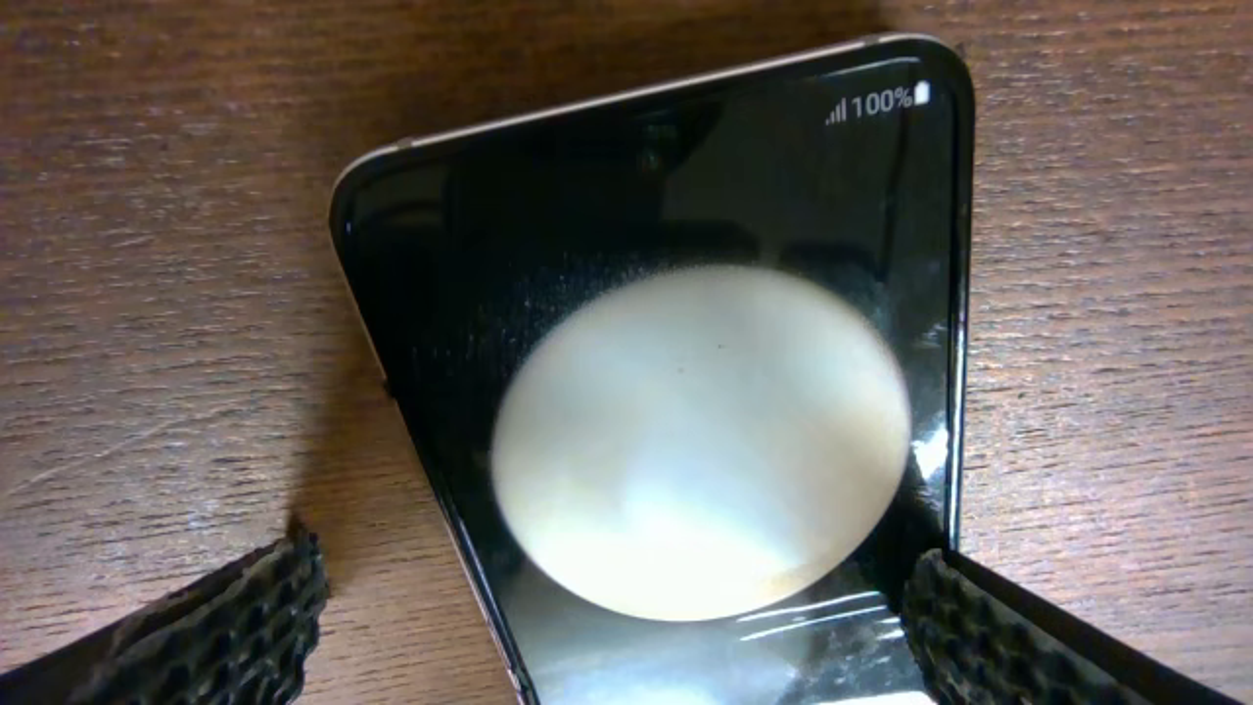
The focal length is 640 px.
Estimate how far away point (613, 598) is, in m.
0.092
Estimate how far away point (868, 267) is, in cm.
7.6
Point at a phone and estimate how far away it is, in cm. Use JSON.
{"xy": [786, 163], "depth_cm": 7.0}
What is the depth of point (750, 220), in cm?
7.2
